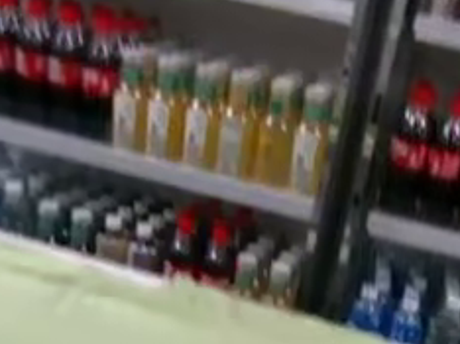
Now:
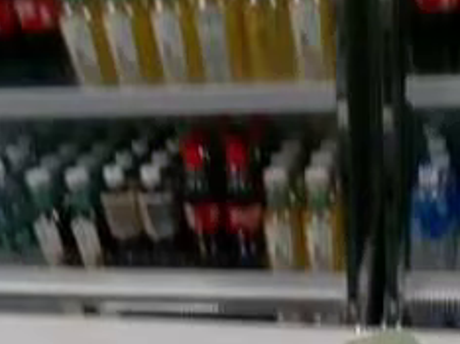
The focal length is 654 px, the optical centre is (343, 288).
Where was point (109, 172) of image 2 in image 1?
[110, 218]
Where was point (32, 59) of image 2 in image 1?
[81, 114]
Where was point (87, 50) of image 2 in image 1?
[128, 120]
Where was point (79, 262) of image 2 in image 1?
hidden
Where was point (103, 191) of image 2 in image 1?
[100, 232]
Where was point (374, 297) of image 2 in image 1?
out of view
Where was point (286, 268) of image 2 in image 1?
hidden
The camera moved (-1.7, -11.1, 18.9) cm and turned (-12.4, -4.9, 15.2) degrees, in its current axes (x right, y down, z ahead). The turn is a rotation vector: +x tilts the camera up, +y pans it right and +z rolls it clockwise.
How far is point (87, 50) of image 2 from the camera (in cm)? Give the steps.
Same point in image 1: (128, 120)
Lens distortion: small
Corrected for the turn = (128, 120) rotated by (12.4, 4.9, -15.2) degrees = (118, 27)
Disparity in x = 118 − 87 = 31 px
Pixels from centre = 118 − 343 = -225 px
Depth = (focal length × move right − pixels from centre × move ahead) / disparity = (654 × (-1.7) − (-225) × 18.9) / 31 = (-1111.8 − (-4252.5)) / 31 = 3140.7 / 31 = 101.3 cm
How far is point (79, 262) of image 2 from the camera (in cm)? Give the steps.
Same point in image 1: hidden, so can't triangulate
Estimated depth ≈ 122.8 cm
